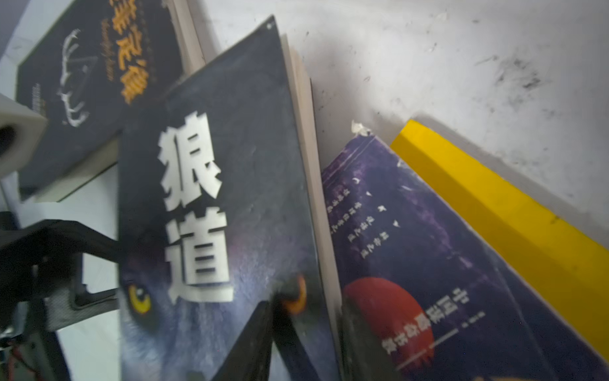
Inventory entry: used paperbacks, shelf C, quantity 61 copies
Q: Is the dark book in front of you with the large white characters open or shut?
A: Shut
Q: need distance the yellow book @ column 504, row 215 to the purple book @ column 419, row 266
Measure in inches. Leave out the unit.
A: 1.7
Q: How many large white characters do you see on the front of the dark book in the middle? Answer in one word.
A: Two
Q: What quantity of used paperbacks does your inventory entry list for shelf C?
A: 61 copies
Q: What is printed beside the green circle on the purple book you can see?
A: The circle on the purple book is red, not green, and pale text is printed over and beside it.
